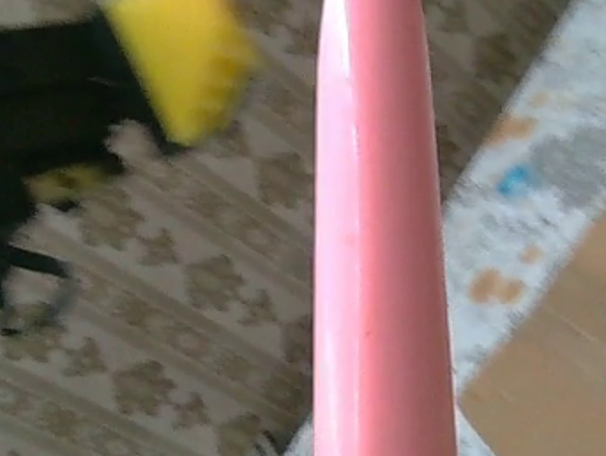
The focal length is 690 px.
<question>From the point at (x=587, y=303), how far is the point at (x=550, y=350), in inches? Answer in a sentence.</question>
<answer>The segment joining the point at (x=587, y=303) and the point at (x=550, y=350) has a length of 1.1 inches.</answer>
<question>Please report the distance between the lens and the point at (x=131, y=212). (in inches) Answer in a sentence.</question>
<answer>The point at (x=131, y=212) appears at a camera distance of 29.5 inches.</answer>
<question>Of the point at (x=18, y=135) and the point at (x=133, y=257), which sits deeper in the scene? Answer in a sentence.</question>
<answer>Seen from the camera, of the point at (x=18, y=135) and the point at (x=133, y=257) the further one is the point at (x=133, y=257).</answer>
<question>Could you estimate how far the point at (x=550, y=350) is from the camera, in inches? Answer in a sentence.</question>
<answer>Along the camera's viewing axis, the point at (x=550, y=350) is 12.1 inches out.</answer>
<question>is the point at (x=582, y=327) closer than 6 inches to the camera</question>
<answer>No.</answer>
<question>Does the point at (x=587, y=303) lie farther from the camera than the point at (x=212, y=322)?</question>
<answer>No.</answer>
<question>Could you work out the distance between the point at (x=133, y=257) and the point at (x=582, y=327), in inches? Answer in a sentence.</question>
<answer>Between the point at (x=133, y=257) and the point at (x=582, y=327), the distance is 21.7 inches.</answer>
